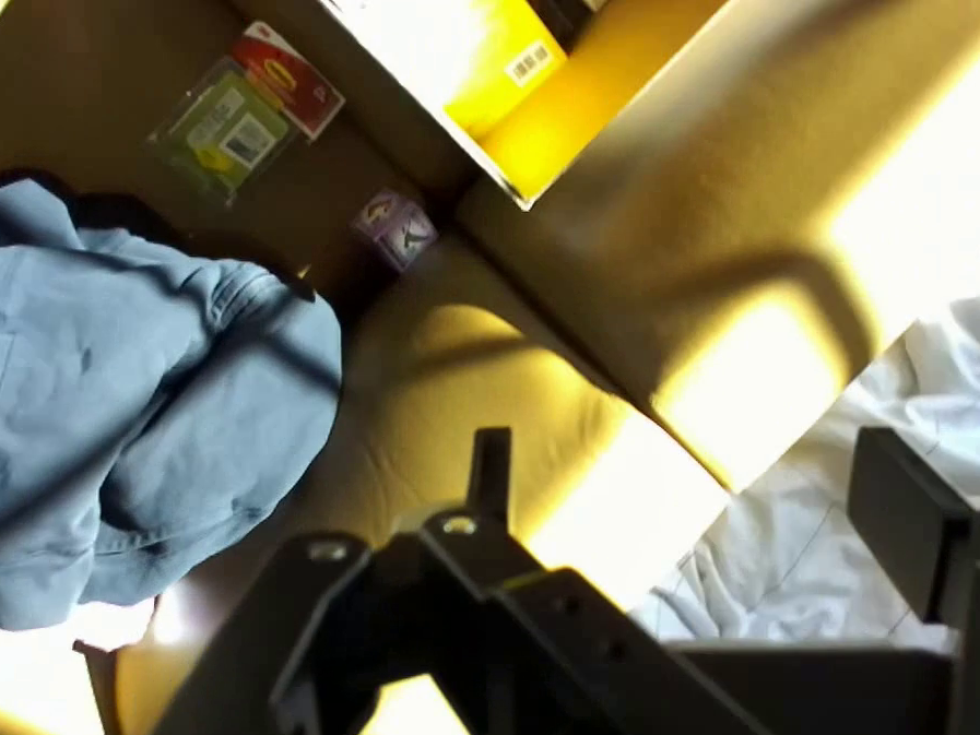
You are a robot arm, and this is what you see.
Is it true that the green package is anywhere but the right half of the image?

yes

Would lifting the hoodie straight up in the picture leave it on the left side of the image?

yes

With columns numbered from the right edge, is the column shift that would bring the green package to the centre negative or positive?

negative

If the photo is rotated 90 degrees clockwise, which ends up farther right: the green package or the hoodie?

the green package

